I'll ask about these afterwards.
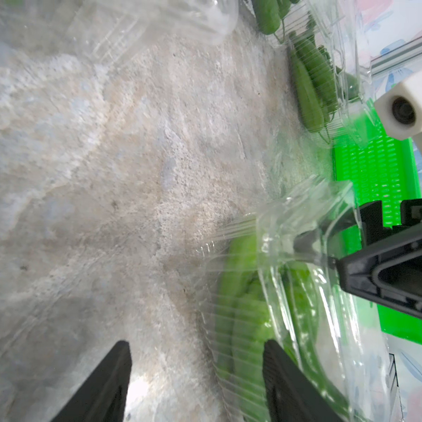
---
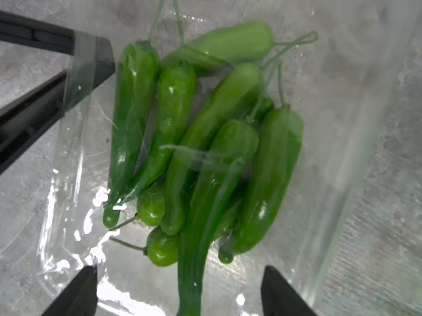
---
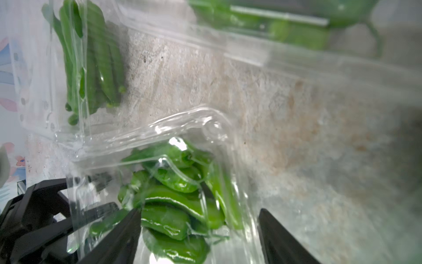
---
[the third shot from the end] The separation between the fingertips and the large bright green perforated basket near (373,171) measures 38 cm.
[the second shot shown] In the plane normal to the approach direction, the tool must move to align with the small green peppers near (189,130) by 0 cm to the right and 3 cm up.
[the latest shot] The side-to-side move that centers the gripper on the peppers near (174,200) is 3 cm to the left.
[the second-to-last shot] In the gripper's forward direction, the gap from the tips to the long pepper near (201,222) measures 3 cm.
